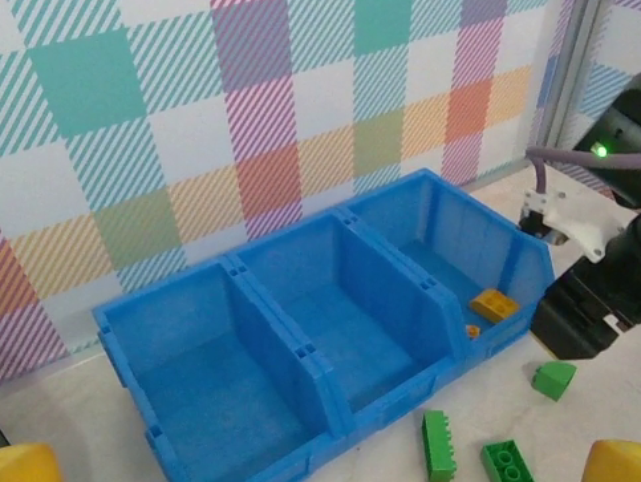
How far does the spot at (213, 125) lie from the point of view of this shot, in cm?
I'd say 59.8 cm.
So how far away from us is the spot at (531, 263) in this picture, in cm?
Around 60.9 cm.
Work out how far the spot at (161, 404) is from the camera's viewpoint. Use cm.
I'd estimate 56.4 cm.
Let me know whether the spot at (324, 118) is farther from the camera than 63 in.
no
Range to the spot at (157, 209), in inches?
Maybe 24.1 in.
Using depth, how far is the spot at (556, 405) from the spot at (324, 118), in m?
Looks like 0.437 m.
